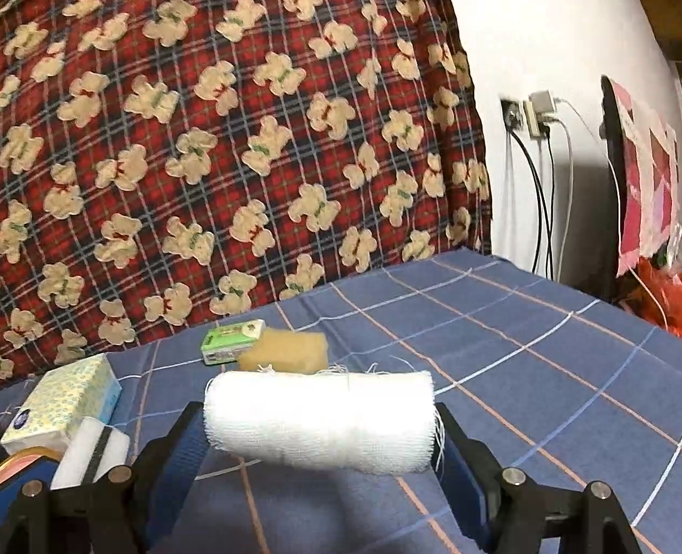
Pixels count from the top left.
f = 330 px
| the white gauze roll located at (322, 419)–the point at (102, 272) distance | 16.6 inches |
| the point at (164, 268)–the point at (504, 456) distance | 17.6 inches |
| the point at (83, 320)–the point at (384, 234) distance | 19.2 inches |
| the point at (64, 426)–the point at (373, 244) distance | 19.0 inches |
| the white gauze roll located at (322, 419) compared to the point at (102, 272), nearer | the white gauze roll located at (322, 419) |
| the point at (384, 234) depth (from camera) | 21.4 inches |
